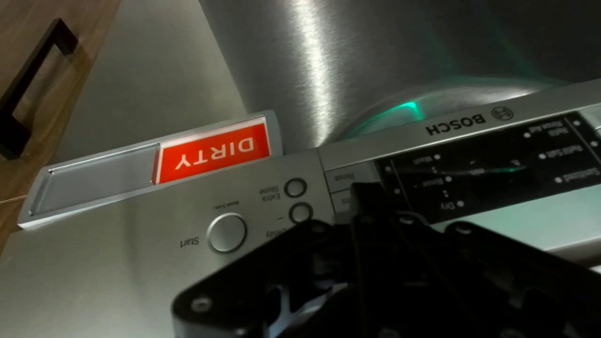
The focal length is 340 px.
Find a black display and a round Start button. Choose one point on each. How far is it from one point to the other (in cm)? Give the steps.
Black display: pixel (488, 165), depth ≈ 18.7 cm
Round Start button: pixel (227, 233), depth ≈ 18.8 cm
Offset in the image plane ≈ 14.6 cm
Depth offset = 18.8 - 18.7 = 0.1 cm
Straight-line distance = sqrt(offset in the image plane^2 + depth offset^2) = sqrt(14.6^2 + 0.1^2) = 14.6 cm
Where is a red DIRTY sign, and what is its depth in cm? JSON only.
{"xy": [213, 152], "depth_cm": 23.7}
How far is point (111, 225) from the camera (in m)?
0.207
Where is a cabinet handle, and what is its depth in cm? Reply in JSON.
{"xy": [27, 71], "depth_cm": 35.5}
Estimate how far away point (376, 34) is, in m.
0.312
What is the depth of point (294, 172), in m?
0.203
